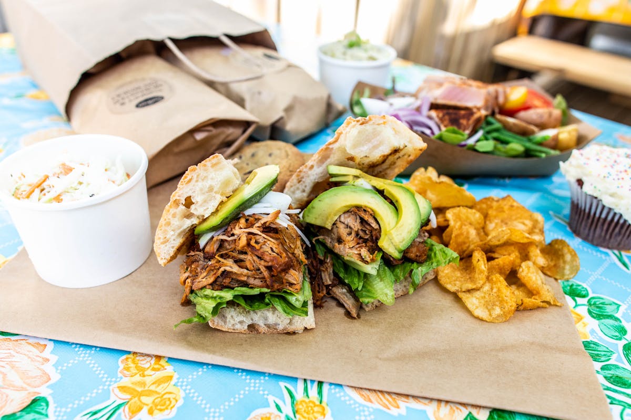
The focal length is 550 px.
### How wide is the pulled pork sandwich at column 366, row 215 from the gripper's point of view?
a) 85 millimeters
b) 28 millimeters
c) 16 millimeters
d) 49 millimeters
a

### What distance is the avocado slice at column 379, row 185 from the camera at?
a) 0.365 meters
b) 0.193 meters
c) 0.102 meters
a

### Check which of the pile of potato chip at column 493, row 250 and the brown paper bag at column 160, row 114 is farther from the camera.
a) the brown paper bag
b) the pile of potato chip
a

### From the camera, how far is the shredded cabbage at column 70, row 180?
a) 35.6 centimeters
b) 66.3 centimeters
a

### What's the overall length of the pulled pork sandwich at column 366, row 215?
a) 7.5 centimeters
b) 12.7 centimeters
b

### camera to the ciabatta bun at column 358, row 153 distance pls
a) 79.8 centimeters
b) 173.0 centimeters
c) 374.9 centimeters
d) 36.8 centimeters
d

